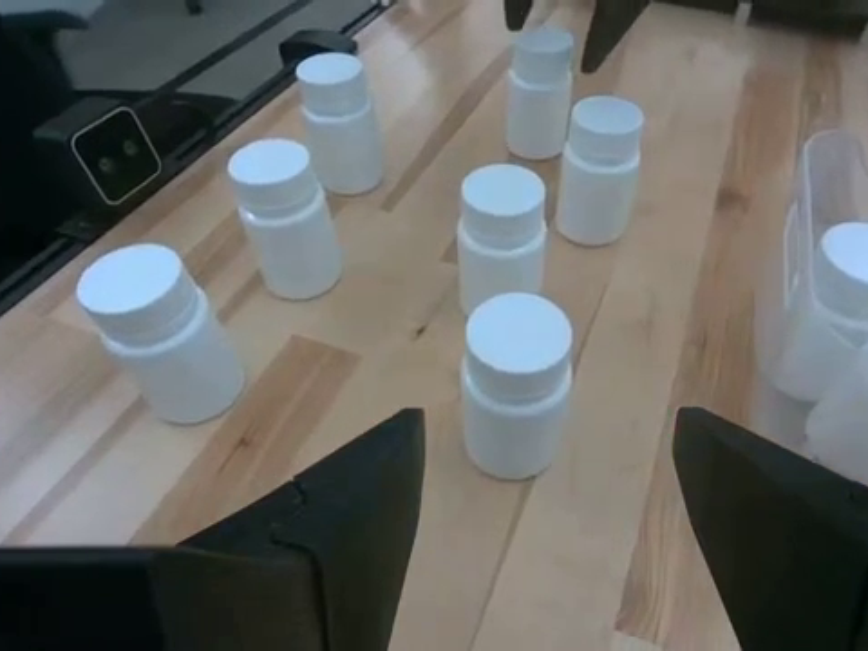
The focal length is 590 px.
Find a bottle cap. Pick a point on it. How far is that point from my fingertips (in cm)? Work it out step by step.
Where the fingertips would meet: pixel (551, 430), depth ≈ 10.9 cm
Bottle cap: pixel (608, 118), depth ≈ 28.5 cm
Ahead = object depth − fingertip depth = 28.5 − 10.9 = 17.6 cm
Right of the fingertips ≈ 4.5 cm
Down from the fingertips ≈ -12.1 cm
Total distance = √(ahead² + right² + down²) = √(17.6² + 4.5² + (-12.1)²) = 21.8 cm
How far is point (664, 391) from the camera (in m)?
0.267
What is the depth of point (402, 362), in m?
0.275
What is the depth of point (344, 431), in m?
0.251
